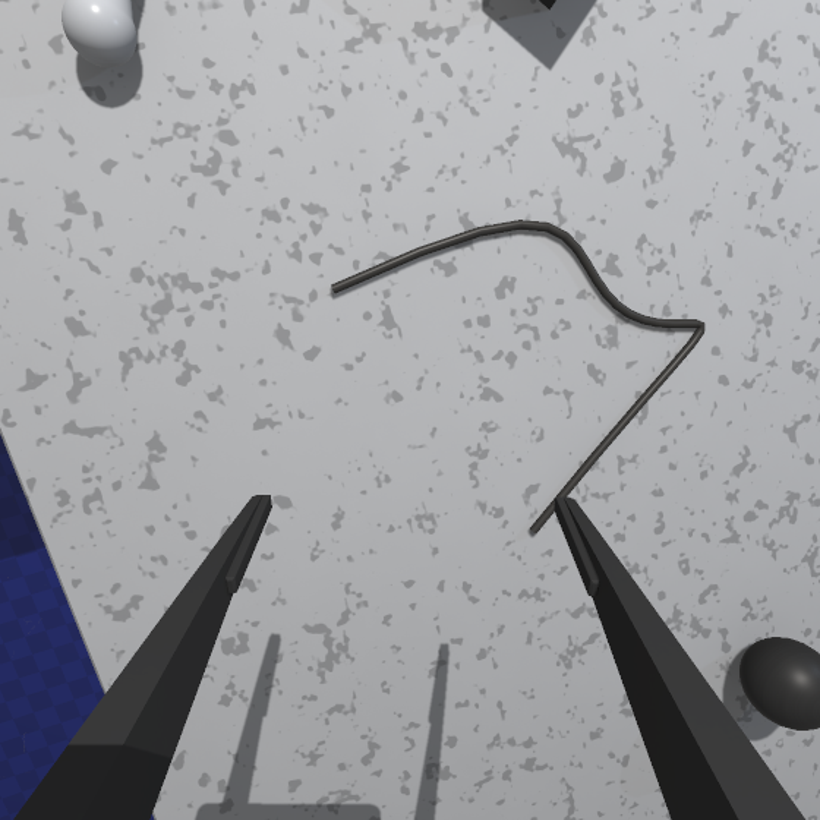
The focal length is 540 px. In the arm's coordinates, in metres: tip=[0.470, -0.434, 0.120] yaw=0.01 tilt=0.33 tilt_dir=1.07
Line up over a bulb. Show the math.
Bulb: pixel (100, 30)
Where the gripper would land: (371, 424)
Error right in the image ≈ -0.097 m
Error up in the image ≈ 0.147 m
Image right, in the arm's axes = (cos(yaw), sin(yaw)) = (cos(0.01), sin(0.01)) = (1.000, 0.010)
Image up, in the arm's axes = (-sin(yaw), cos(yaw)) = (-0.010, 1.000)
Move = error right * image right + error up * image up = -0.097 * (1.000, 0.010) + 0.147 * (-0.010, 1.000) = (-0.098, 0.146) m
Target = tip + move = (0.470, -0.434) + (-0.098, 0.146) = (0.372, -0.288) m
Length of the move = sqrt((-0.098)^2 + 0.146^2) = 0.176 m
Lined up before moving (within 0.02 m)? 0.176 >= 0.02, so no
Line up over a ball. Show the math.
Ball: pixel (784, 681)
Where the gripper would land: (371, 424)
Error right in the image ≈ 0.196 m
Error up in the image ≈ -0.125 m
Image right, in the arm's axes = (cos(yaw), sin(yaw)) = (cos(0.01), sin(0.01)) = (1.000, 0.010)
Image up, in the arm's axes = (-sin(yaw), cos(yaw)) = (-0.010, 1.000)
Move = error right * image right + error up * image up = 0.196 * (1.000, 0.010) + (-0.125) * (-0.010, 1.000) = (0.197, -0.123) m
Target = tip + move = (0.470, -0.434) + (0.197, -0.123) = (0.667, -0.557) m
Length of the move = sqrt(0.197^2 + (-0.123)^2) = 0.232 m
Lined up before moving (within 0.02 m)? 0.232 >= 0.02, so no
